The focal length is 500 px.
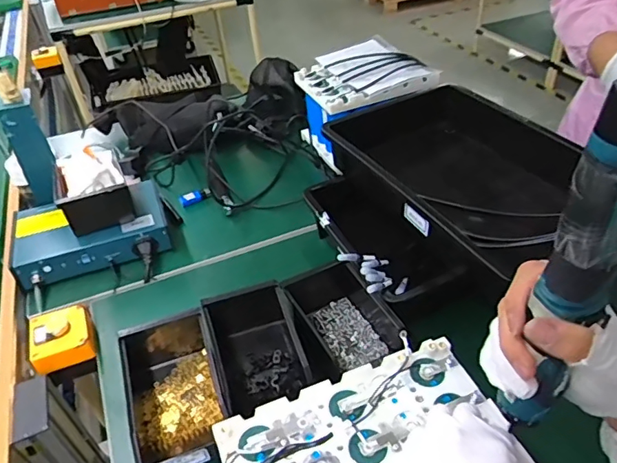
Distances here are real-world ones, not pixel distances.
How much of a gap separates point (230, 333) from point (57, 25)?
1694 millimetres

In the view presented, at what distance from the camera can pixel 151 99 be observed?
110.6cm

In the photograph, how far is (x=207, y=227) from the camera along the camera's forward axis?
902mm

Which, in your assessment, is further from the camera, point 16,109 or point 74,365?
point 16,109

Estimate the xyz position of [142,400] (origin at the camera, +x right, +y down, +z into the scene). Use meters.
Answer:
(-0.208, 0.212, 0.635)

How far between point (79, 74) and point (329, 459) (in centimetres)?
219.3

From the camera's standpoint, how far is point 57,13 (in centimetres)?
192.2

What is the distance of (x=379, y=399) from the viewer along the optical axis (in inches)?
17.86

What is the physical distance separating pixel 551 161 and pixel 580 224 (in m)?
0.610

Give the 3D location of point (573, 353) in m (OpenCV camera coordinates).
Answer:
(0.157, 0.072, 0.289)

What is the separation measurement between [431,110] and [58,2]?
1.606 meters

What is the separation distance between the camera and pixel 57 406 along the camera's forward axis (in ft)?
2.072

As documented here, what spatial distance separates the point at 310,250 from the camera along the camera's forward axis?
0.828 metres

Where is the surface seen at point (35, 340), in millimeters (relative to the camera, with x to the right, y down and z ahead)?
(-360, 144, 674)

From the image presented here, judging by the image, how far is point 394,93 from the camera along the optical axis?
3.108ft

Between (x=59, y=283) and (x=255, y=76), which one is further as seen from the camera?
(x=255, y=76)

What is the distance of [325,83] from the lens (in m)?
0.975

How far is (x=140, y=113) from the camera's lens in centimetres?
110.1

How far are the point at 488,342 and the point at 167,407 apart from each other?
1.385ft

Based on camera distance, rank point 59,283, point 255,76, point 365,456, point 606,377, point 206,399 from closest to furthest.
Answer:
point 606,377
point 365,456
point 206,399
point 59,283
point 255,76

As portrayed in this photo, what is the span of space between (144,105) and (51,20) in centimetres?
113.9

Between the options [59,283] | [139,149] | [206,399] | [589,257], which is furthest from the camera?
[139,149]

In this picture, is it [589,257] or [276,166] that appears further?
[276,166]
